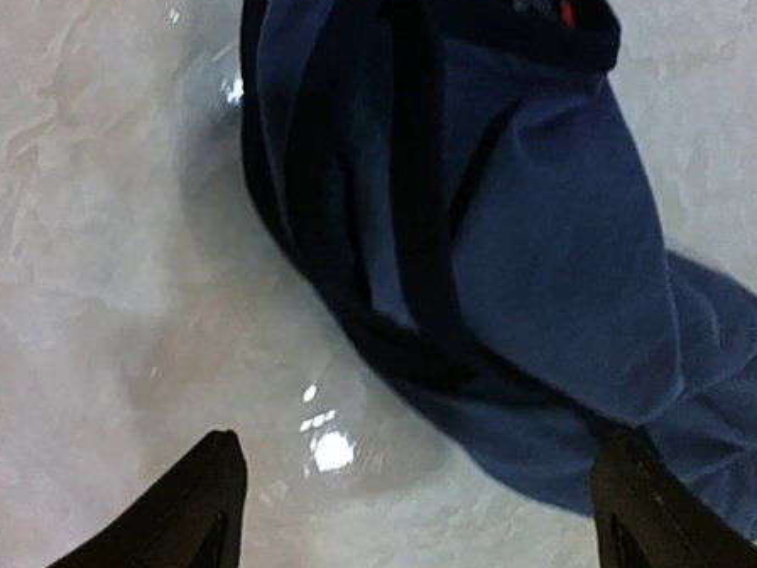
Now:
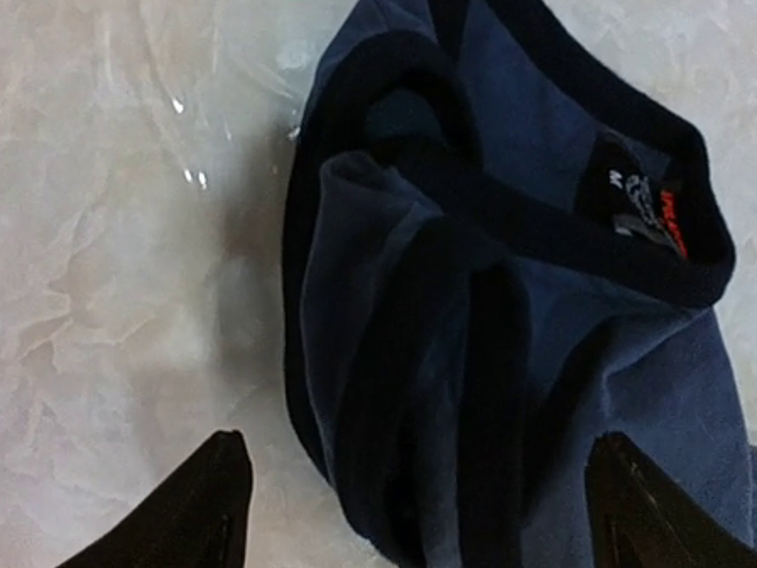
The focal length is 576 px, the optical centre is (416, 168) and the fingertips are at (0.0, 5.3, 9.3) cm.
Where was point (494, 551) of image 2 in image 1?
[428, 266]
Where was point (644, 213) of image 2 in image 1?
[542, 6]
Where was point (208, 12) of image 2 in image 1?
out of view
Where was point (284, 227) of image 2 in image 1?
[242, 17]
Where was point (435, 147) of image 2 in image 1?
out of view
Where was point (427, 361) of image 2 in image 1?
[360, 99]
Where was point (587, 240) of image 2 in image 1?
[491, 16]
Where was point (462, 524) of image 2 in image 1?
[397, 239]
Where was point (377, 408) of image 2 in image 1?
[322, 115]
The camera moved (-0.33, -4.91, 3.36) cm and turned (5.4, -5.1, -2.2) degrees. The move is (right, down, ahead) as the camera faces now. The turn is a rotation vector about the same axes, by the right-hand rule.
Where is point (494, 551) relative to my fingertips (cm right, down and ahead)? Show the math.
In image 1: (428, 266)
Lens distortion: too large to triangulate
Estimated depth ≈ 11.4 cm
Right of the camera ≈ 1.8 cm
Down from the camera ≈ 9.0 cm
Offset = (right, down, depth) − fingertips = (1.8, 9.0, 11.4) − (0.0, 5.3, 9.3) = (1.8, 3.7, 2.1) cm
Between the fingers? no
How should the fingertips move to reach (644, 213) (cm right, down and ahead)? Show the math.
In image 1: (542, 6)
Lens distortion: too large to triangulate
Estimated depth ≈ 16.9 cm
Right of the camera ≈ 7.1 cm
Down from the camera ≈ 1.4 cm
Offset = (right, down, depth) − fingertips = (7.1, 1.4, 16.9) − (0.0, 5.3, 9.3) = (7.1, -3.9, 7.6) cm
Between the fingers? no
